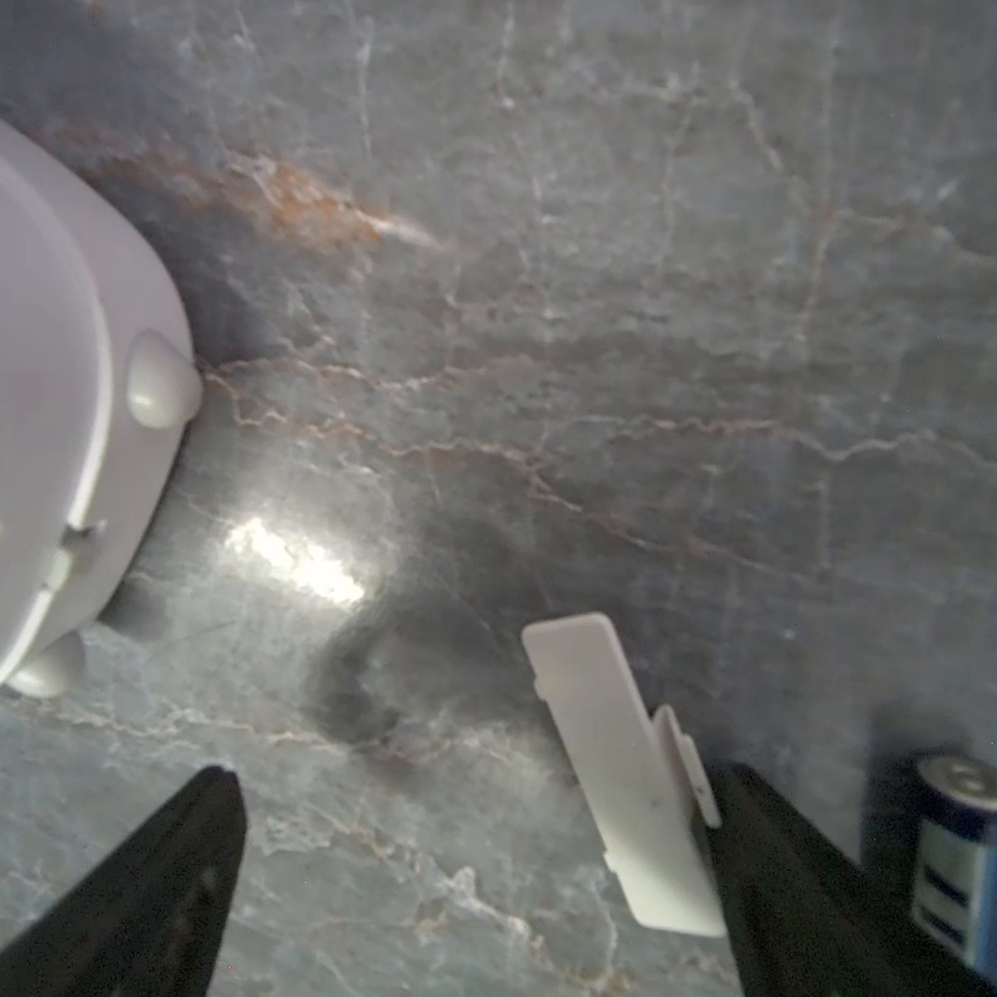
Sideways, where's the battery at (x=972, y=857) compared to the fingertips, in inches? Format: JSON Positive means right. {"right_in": 2.8}
